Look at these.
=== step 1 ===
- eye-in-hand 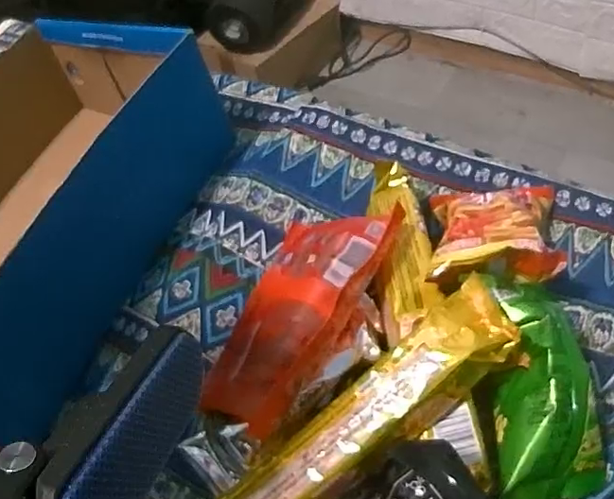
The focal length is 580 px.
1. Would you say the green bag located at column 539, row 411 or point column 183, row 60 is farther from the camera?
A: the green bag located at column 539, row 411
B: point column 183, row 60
B
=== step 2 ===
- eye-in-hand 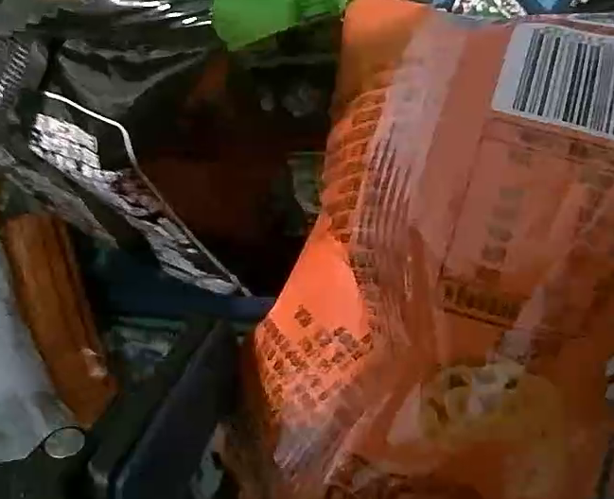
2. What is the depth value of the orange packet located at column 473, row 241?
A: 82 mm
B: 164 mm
A
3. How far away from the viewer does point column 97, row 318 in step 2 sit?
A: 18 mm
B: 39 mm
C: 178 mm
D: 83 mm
C
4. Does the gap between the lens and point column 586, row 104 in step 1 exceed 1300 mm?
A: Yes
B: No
B
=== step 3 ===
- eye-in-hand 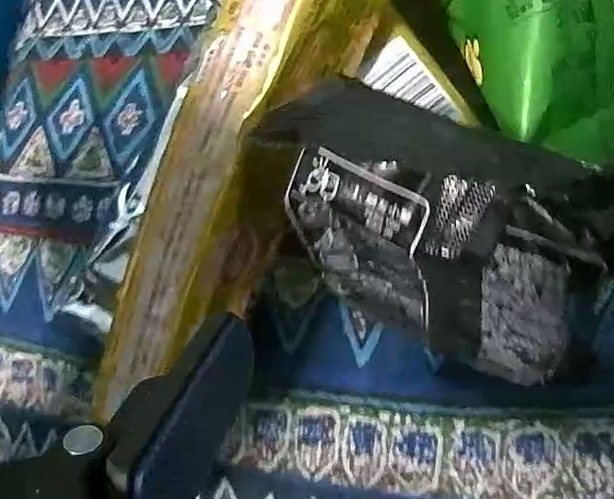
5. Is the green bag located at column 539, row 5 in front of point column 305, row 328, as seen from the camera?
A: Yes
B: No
A
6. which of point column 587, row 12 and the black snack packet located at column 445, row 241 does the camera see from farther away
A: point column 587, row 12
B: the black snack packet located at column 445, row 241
A
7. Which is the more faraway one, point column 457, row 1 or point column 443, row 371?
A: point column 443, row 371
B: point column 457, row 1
A
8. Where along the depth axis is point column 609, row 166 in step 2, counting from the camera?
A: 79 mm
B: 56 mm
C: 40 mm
A
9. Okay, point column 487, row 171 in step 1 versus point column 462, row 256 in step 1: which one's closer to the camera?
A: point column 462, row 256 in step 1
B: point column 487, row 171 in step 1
A
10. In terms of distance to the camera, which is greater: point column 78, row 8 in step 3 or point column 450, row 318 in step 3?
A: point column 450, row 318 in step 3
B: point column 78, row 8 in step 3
B
